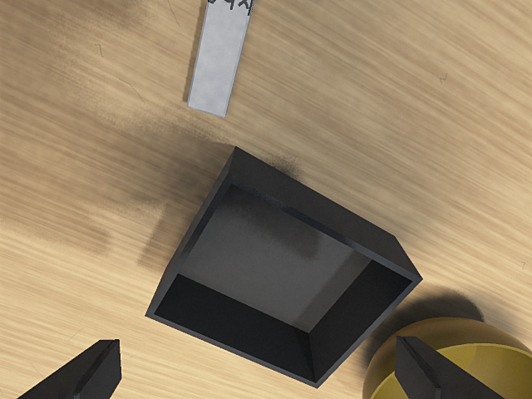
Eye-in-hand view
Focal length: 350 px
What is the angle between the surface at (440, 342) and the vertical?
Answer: 3°
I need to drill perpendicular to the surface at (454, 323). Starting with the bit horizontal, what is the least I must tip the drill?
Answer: 22°
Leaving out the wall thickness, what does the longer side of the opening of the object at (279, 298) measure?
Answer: 8.2 centimeters
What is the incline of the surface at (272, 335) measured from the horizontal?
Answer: 90°
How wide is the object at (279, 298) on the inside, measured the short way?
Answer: 6.9 centimeters
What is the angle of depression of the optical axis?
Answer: 65°
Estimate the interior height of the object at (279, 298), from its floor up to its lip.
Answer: 3.1 centimeters
